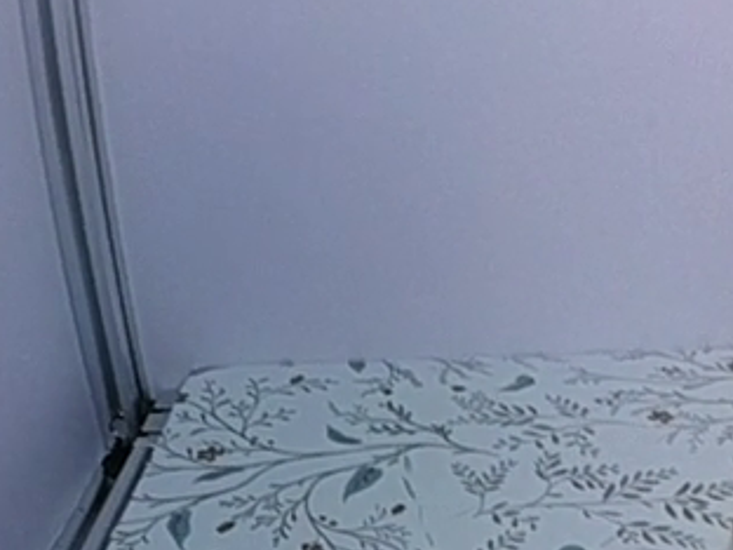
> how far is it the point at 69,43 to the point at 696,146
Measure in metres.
0.385
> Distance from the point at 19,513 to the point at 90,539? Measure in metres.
0.043
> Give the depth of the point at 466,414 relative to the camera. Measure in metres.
0.455
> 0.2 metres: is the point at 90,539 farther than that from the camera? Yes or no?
yes
